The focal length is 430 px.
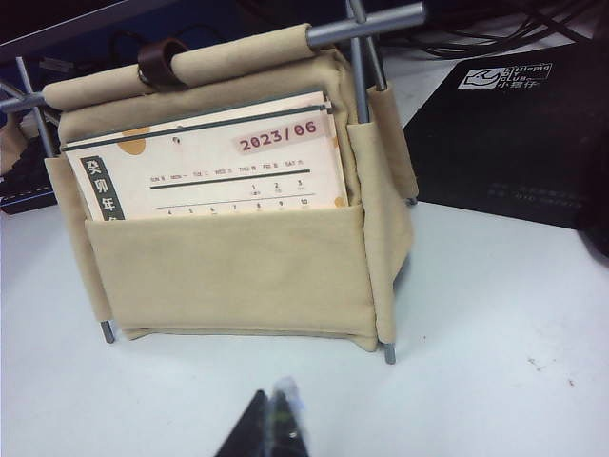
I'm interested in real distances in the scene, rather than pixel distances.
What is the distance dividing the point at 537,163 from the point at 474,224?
7.1cm

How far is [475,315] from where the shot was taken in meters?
0.23

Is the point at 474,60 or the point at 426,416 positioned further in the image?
the point at 474,60

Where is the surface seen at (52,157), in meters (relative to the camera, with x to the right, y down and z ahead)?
(-0.154, -0.041, 0.260)

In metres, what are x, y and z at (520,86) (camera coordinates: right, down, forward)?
(0.181, -0.121, 0.375)

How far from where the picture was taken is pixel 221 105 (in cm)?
21.0

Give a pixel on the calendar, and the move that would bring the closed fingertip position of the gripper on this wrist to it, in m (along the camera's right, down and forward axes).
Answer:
(228, 169), offset (-0.032, -0.066, 0.122)

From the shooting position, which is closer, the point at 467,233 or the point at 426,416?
the point at 426,416

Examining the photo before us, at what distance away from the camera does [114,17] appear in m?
0.43

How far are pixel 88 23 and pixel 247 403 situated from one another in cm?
41.2

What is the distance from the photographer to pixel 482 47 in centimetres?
43.8

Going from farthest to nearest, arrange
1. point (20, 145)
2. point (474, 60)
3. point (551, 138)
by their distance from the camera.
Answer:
point (20, 145), point (474, 60), point (551, 138)

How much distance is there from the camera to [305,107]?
19.2 cm

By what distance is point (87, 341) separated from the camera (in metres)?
0.30

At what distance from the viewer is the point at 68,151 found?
0.25 meters

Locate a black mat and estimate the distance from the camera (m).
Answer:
[514, 132], 0.332 m

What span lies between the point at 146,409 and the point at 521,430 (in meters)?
0.19

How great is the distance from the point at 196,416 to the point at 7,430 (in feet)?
0.42

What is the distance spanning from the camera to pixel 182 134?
21.9cm
